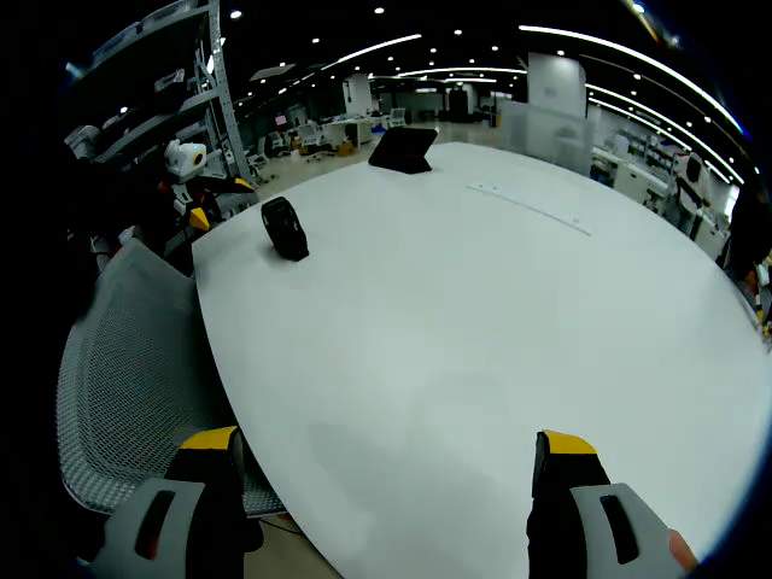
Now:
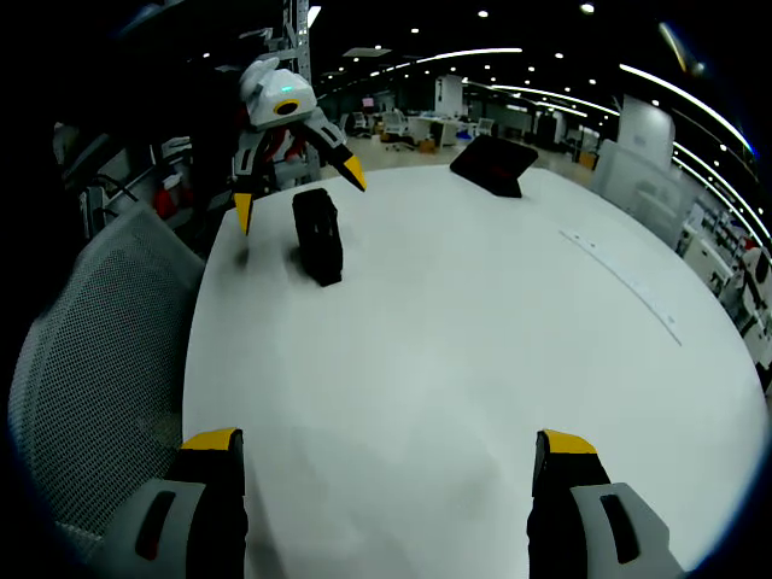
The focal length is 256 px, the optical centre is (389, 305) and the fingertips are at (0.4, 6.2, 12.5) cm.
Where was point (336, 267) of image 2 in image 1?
[304, 249]
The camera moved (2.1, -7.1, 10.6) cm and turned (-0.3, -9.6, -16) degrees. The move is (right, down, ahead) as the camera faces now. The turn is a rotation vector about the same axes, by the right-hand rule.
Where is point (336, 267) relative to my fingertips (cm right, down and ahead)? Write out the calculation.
In image 1: (304, 249)
Lens distortion: too large to triangulate
Depth by eye ≈ 27.2 cm
Right of the camera ≈ -5.8 cm
Down from the camera ≈ -4.2 cm
Offset = (right, down, depth) - fingertips = (-5.8, -4.2, 27.2) - (0.4, 6.2, 12.5) = (-6.2, -10.4, 14.7) cm
Between the fingers? no
